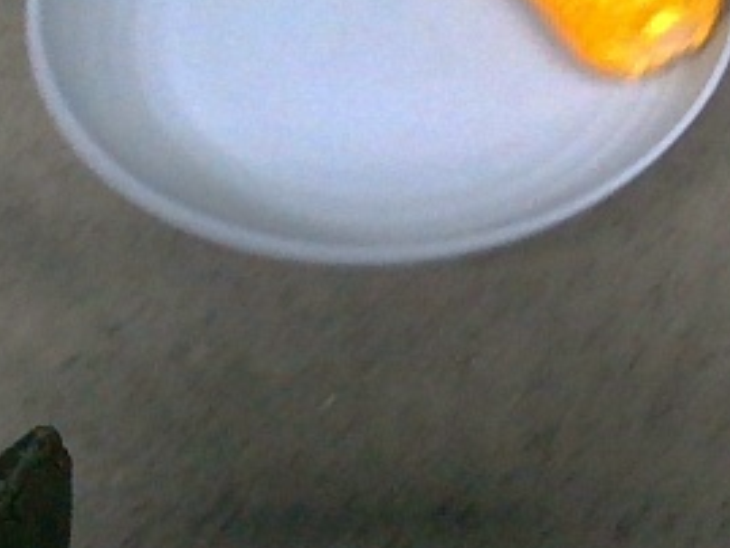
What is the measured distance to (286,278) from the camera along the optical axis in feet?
1.027

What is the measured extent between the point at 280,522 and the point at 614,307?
0.107 meters

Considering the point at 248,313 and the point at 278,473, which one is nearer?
the point at 278,473

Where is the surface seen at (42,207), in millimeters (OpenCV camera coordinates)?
(-98, -21, 334)

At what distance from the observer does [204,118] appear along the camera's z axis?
13.36 inches

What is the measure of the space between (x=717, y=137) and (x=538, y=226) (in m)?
0.077

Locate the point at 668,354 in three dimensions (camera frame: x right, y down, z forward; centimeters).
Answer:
(8.3, 2.2, 29.1)

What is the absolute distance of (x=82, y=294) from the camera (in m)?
0.317

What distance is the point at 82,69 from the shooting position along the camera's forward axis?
1.111 feet

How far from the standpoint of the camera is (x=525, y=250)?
31.0cm

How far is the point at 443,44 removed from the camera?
34.5 cm

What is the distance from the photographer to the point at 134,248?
32.3 centimetres

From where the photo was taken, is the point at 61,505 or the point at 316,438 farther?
the point at 316,438

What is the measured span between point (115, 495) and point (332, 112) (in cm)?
13.0

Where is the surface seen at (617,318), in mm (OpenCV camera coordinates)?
(70, 12, 297)

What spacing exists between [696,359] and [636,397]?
0.020 meters

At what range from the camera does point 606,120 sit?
0.320m

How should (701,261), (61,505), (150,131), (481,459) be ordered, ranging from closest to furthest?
(61,505) < (481,459) < (701,261) < (150,131)

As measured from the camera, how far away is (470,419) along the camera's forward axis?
0.942ft

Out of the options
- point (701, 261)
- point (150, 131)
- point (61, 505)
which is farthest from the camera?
point (150, 131)

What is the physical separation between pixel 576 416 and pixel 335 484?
0.215ft
